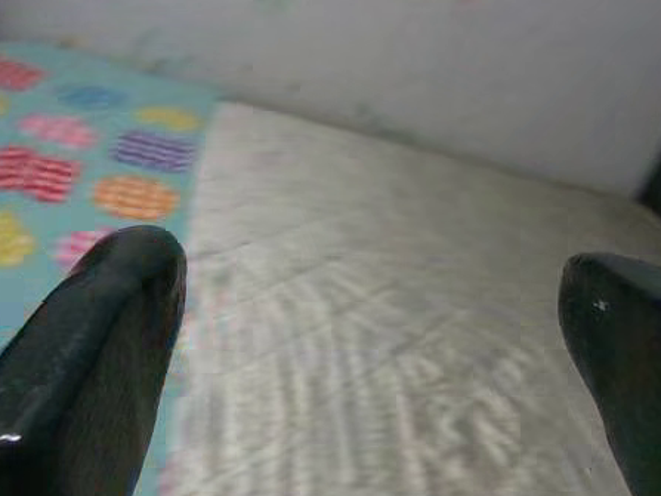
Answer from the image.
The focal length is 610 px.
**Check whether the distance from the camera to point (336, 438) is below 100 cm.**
Yes.

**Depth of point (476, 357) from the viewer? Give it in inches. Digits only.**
31.9

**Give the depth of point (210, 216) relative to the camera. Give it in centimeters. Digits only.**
91.9

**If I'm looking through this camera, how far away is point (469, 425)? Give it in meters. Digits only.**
0.691

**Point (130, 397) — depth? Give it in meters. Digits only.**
0.078

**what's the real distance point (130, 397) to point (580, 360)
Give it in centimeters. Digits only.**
6.8

